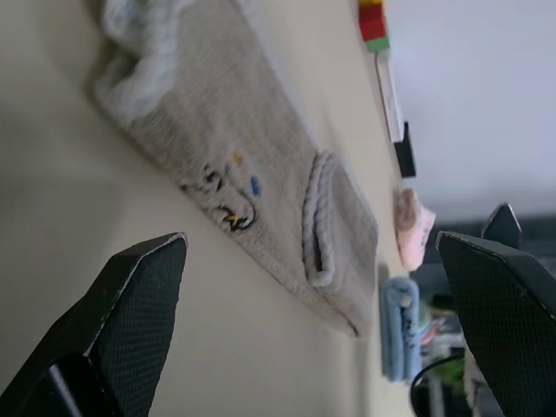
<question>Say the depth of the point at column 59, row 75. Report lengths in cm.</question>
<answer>Approximately 9.4 cm.</answer>
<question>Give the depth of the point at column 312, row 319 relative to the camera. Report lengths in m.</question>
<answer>About 0.251 m from the camera.</answer>
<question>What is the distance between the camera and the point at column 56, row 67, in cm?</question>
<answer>Roughly 9.4 cm.</answer>
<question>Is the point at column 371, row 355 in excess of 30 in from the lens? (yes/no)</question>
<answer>No</answer>
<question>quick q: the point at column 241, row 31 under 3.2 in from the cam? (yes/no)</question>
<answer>No</answer>
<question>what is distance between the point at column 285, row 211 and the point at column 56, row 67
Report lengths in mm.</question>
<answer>It's about 139 mm.</answer>
